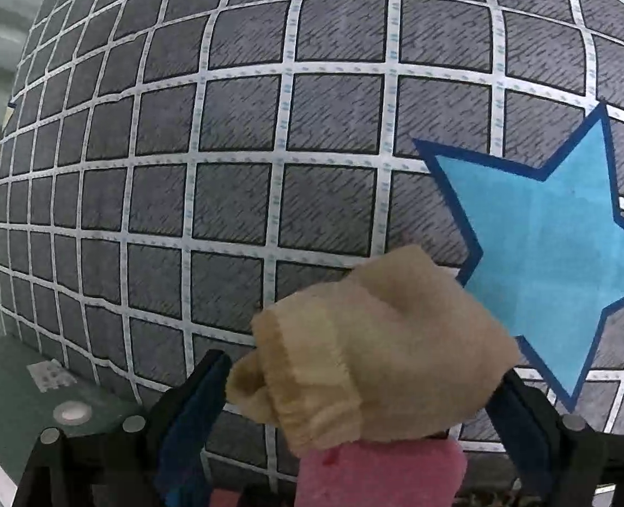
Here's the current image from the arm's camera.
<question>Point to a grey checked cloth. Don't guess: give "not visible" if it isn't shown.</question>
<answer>[307, 110]</answer>
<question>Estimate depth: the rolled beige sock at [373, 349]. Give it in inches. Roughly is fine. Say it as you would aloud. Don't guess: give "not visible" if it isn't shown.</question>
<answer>Three inches.</answer>
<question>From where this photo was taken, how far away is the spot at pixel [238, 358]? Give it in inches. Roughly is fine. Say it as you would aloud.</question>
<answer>Six inches.</answer>
